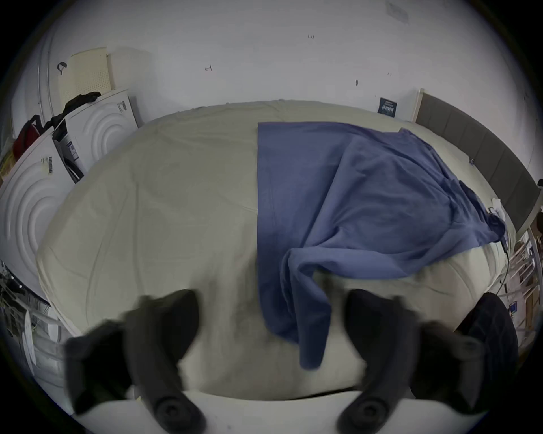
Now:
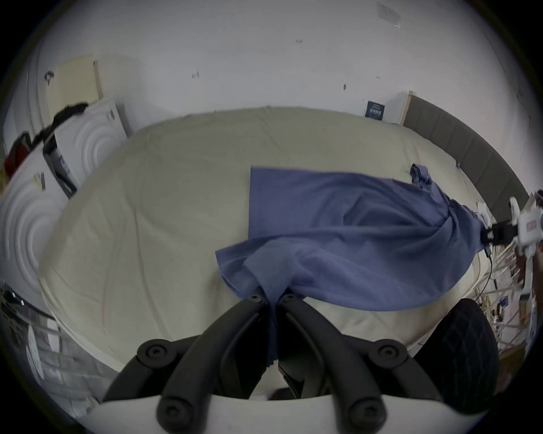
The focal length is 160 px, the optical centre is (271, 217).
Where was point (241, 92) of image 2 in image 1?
[253, 87]
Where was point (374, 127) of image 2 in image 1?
[386, 121]
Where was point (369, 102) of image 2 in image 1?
[381, 99]
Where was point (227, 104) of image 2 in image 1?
[239, 98]
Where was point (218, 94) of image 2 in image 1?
[230, 88]
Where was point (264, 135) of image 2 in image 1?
[277, 115]
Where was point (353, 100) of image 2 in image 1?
[365, 97]
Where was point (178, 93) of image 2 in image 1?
[190, 87]
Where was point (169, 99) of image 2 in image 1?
[181, 93]
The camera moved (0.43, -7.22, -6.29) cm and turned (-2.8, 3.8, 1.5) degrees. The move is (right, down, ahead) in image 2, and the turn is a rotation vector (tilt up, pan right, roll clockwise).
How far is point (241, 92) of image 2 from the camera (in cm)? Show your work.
In image 1: (253, 87)
Lens distortion: too large to triangulate
Depth: about 81.2 cm
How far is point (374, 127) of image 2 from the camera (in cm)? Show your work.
In image 1: (386, 121)
Lens distortion: too large to triangulate
Depth: about 69.0 cm
